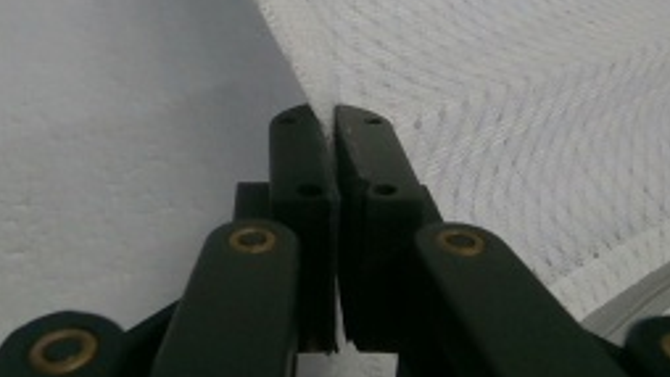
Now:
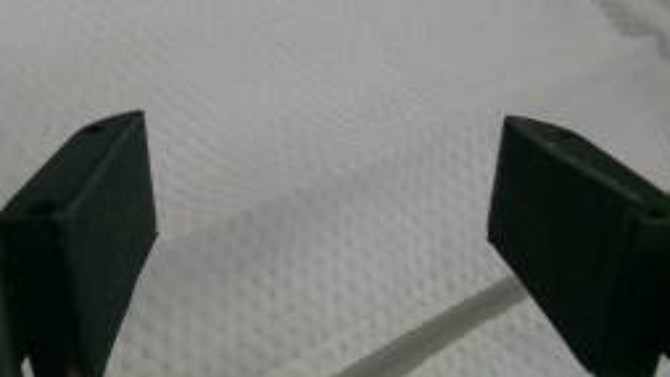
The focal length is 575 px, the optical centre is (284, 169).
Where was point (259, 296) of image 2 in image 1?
[553, 183]
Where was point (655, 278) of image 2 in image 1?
on the gripper
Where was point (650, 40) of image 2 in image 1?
out of view
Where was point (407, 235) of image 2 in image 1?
out of view
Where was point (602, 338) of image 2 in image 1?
on the gripper
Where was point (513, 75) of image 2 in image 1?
out of view
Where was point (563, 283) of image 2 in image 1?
on the gripper
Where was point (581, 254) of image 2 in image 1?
on the gripper
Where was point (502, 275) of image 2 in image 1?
out of view
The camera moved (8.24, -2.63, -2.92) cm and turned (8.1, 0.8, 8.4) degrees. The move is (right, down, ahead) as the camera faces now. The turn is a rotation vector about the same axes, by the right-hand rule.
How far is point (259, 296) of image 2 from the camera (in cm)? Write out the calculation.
In image 1: (553, 183)
Lens distortion: small
With the camera's turn undone = (553, 183) rotated by (-8.1, -0.8, -8.4) degrees = (551, 225)
Disparity in x = 551 - 259 = 292 px
Pixels from centre = 551 - 284 = 267 px
Depth = (focal length · move right - pixels from centre · move ahead) / disparity = (575 · 8.24 - 267 · (-2.92)) / 292 = (4738 - (-779.64)) / 292 = 5517.64 / 292 = 18.9 cm
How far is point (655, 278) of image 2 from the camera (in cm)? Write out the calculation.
In image 1: it moves with the camera, so can't triangulate
Depth ≈ 7.7 cm
